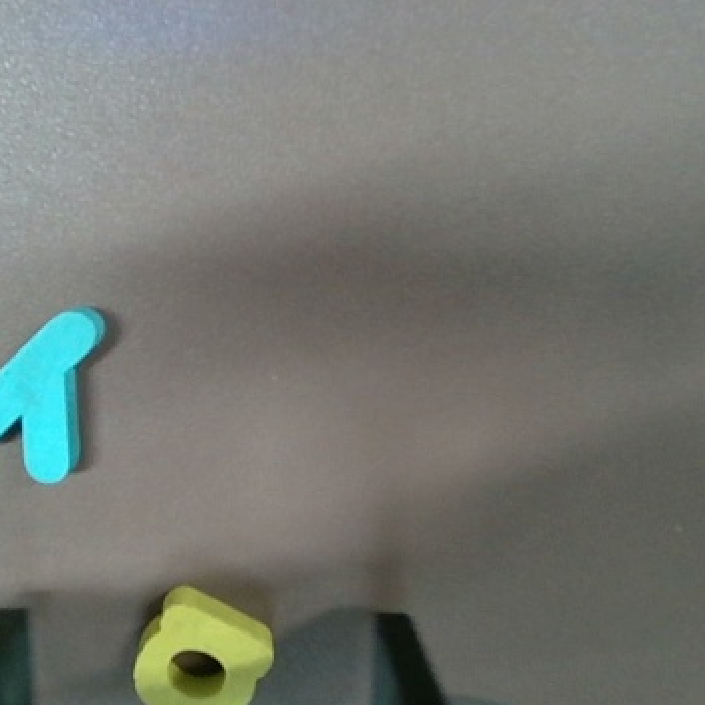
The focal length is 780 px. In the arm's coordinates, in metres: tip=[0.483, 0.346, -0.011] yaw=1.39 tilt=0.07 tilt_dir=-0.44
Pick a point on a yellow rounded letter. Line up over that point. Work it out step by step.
Yellow rounded letter: pixel (198, 657)
Where the gripper would land: (207, 649)
Error right in the image: about -0.001 m
Error up in the image: about 0.000 m
Image right, in the arm's axes = (cos(yaw), sin(yaw)) = (cos(1.39), sin(1.39)) = (0.180, 0.984)
Image up, in the arm's axes = (-sin(yaw), cos(yaw)) = (-0.984, 0.180)
Move = error right * image right + error up * image up = -0.001 * (0.180, 0.984) + 0.000 * (-0.984, 0.180) = (0.000, -0.001) m
Goal = tip + move = (0.483, 0.346) + (0.000, -0.001) = (0.483, 0.345) m
Distance to move = sqrt(0.000^2 + (-0.001)^2) = 0.001 m
Lined up before the move (within 0.02 m)? 0.001 < 0.02, so yes
